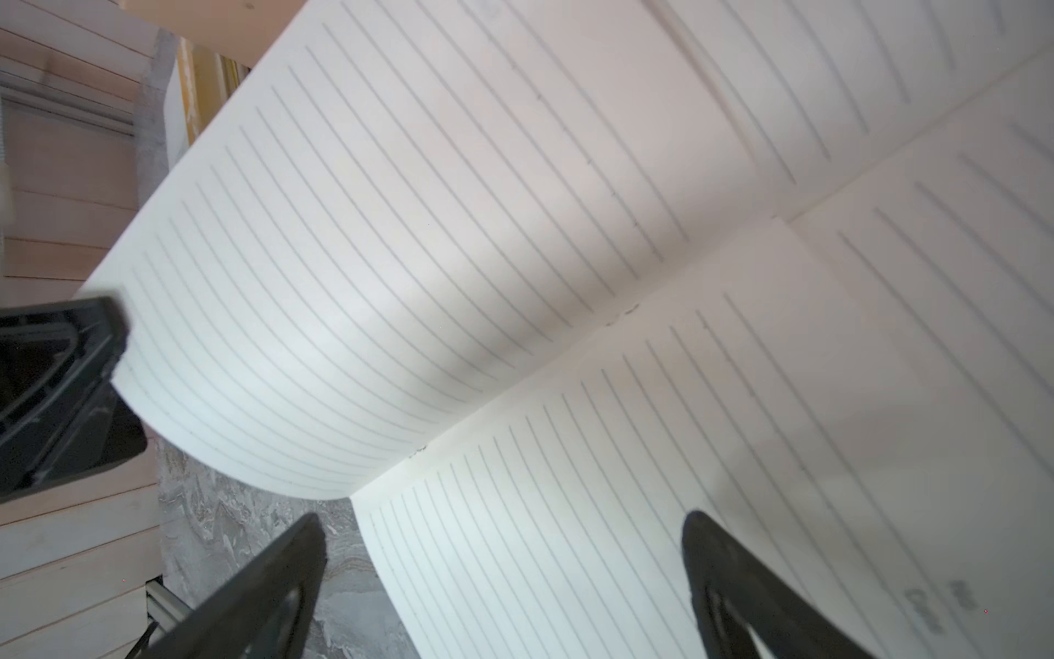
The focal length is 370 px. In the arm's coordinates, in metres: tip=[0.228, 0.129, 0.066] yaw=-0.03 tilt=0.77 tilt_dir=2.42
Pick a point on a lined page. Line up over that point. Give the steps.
Lined page: at (744, 406)
Spot straight below the gripper: (587, 478)
Offset right in the picture ≈ 0.046 m
Offset up in the picture ≈ 0.028 m
Picture right, in the arm's axes = (cos(yaw), sin(yaw)) = (cos(-0.03), sin(-0.03)) = (1.000, -0.030)
Picture up, in the arm's axes = (-sin(yaw), cos(yaw)) = (0.030, 1.000)
Move = offset right × picture right + offset up × picture up = 0.046 × (1.000, -0.030) + 0.028 × (0.030, 1.000) = (0.047, 0.027) m
Target = tip + move = (0.228, 0.129) + (0.047, 0.027) = (0.275, 0.156) m
Distance to move = √(0.047² + 0.027²) = 0.054 m
Lined up before the move (within 0.02 m)? 0.054 ≥ 0.02, so no
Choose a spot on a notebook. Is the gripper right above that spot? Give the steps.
Notebook: at (550, 273)
Spot straight below the gripper: (587, 478)
Offset right in the picture ≈ 0.003 m
Offset up in the picture ≈ 0.065 m
Picture right, in the arm's axes = (cos(yaw), sin(yaw)) = (cos(-0.03), sin(-0.03)) = (1.000, -0.030)
Picture up, in the arm's axes = (-sin(yaw), cos(yaw)) = (0.030, 1.000)
Move = offset right × picture right + offset up × picture up = 0.003 × (1.000, -0.030) + 0.065 × (0.030, 1.000) = (0.005, 0.065) m
Target = tip + move = (0.228, 0.129) + (0.005, 0.065) = (0.233, 0.194) m
Distance to move = √(0.005² + 0.065²) = 0.065 m
Lined up (within 0.02 m)? 0.065 ≥ 0.02, so no
